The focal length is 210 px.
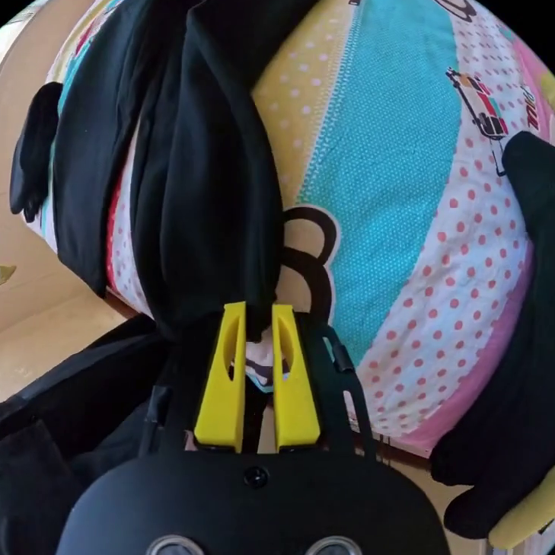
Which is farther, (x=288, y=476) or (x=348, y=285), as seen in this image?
(x=348, y=285)

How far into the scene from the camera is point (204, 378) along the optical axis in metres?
0.07

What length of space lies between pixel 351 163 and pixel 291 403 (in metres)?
0.15

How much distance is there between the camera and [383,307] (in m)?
0.14

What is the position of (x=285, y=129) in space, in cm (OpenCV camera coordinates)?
(0.8, -10.9, 13.9)

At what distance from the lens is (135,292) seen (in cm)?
19.9

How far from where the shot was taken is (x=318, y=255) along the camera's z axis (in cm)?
15.1

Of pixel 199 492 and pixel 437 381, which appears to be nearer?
pixel 199 492

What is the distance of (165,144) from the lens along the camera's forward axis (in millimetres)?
153

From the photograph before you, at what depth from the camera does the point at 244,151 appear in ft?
0.47

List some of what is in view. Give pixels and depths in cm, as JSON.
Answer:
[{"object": "pants", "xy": [194, 160], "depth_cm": 14.2}]

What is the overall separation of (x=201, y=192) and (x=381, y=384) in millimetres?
205

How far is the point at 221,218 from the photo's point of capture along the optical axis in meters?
0.15

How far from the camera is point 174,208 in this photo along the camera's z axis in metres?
0.15

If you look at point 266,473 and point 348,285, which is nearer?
point 266,473

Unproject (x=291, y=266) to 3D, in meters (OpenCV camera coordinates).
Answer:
(0.011, -0.009, 0.157)

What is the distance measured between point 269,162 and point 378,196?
0.250ft

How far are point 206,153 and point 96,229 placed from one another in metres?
0.18
